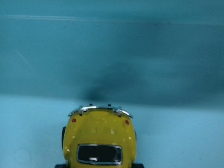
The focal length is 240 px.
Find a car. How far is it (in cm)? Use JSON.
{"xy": [99, 159], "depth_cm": 13.6}
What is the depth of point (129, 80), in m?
0.18
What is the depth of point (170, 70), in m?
0.17
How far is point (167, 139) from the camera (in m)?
0.18
